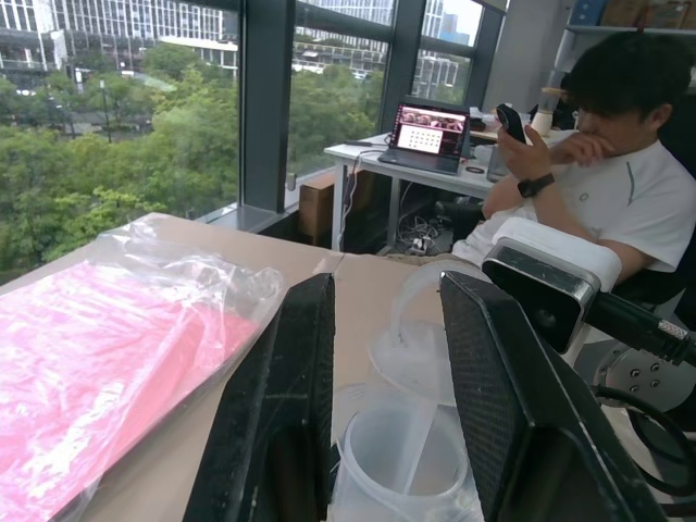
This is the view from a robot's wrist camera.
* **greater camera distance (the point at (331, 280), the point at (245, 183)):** the point at (245, 183)
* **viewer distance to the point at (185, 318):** 46.5 cm
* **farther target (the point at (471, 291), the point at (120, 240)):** the point at (120, 240)
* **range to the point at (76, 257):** 54.4 cm
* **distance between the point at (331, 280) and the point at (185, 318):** 41.2 cm
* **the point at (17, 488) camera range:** 27.0 cm
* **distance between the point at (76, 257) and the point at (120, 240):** 5.5 cm
